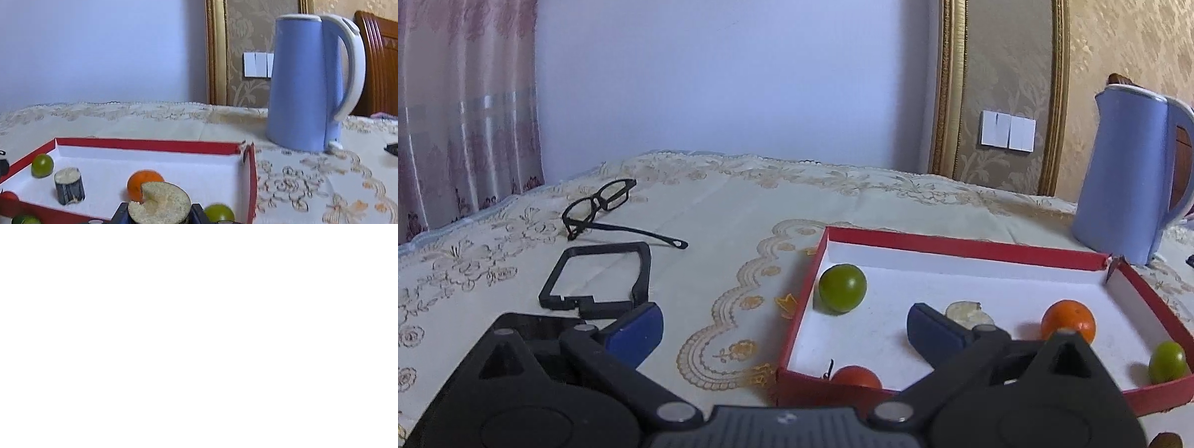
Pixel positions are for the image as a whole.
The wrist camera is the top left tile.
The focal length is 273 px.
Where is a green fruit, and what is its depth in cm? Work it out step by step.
Pixel: (42, 166)
Opposite edges: (42, 153), (42, 178)
Size in the image = 178 - 153 = 25 px
Physical size: about 3.6 cm
Depth = focal length * physical size / size in the image = 273 * 3.6 / 25 = 39.3 cm
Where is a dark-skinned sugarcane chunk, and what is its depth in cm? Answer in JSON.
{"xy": [160, 222], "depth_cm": 12.1}
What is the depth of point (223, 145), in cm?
38.0
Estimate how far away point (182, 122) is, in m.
0.602
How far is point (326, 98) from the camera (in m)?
0.381
